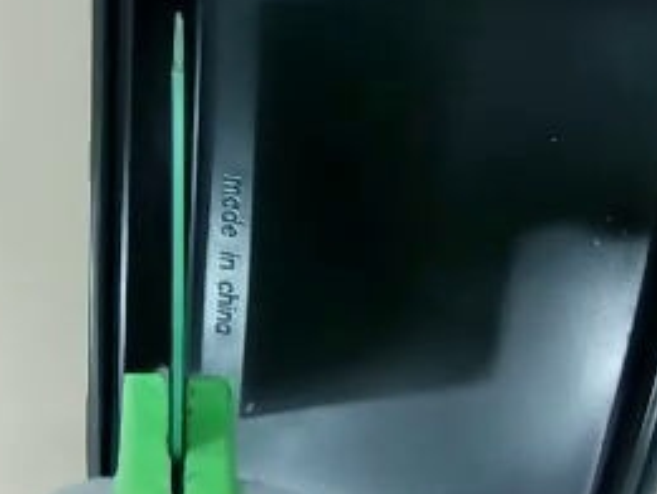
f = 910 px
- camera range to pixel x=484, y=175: 0.201 meters
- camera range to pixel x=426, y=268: 0.212 meters
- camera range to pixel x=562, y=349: 0.206 meters
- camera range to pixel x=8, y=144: 0.248 meters
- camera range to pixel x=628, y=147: 0.188 meters
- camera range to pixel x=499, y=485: 0.221 meters
